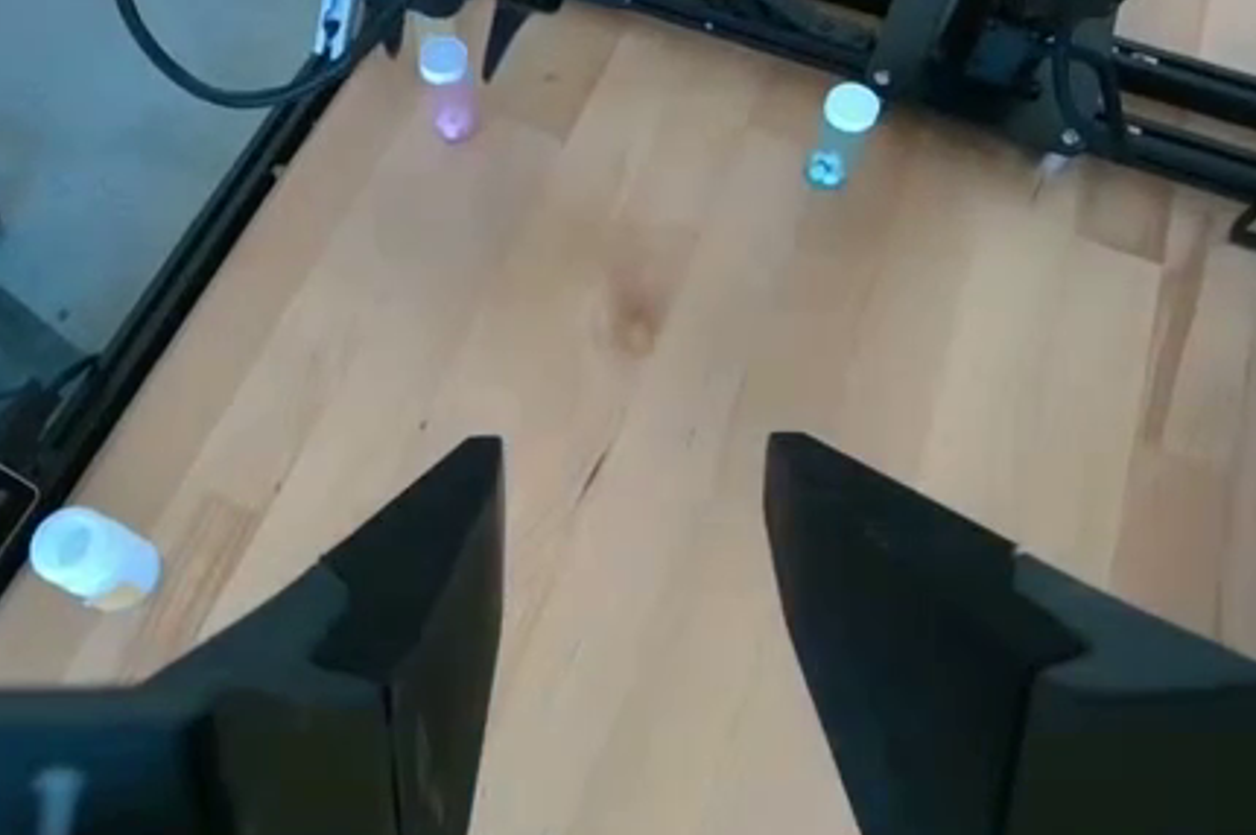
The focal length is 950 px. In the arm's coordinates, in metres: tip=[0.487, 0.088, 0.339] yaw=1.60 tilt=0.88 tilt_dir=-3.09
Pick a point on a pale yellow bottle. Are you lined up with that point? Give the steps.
Pale yellow bottle: at (97, 562)
Going straight down, the gripper lands at: (604, 751)
Offset right in the picture ≈ -0.216 m
Offset up in the picture ≈ 0.069 m
Picture right, in the arm's axes = (cos(yaw), sin(yaw)) = (cos(1.60), sin(1.60)) = (-0.029, 1.000)
Picture up, in the arm's axes = (-sin(yaw), cos(yaw)) = (-1.000, -0.029)
Move = offset right × picture right + offset up × picture up = -0.216 × (-0.029, 1.000) + 0.069 × (-1.000, -0.029) = (-0.063, -0.218) m
Goal = tip + move = (0.487, 0.088) + (-0.063, -0.218) = (0.424, -0.130) m
Length of the move = √((-0.063)² + (-0.218)²) = 0.227 m
Lined up (within 0.02 m)? 0.227 ≥ 0.02, so no
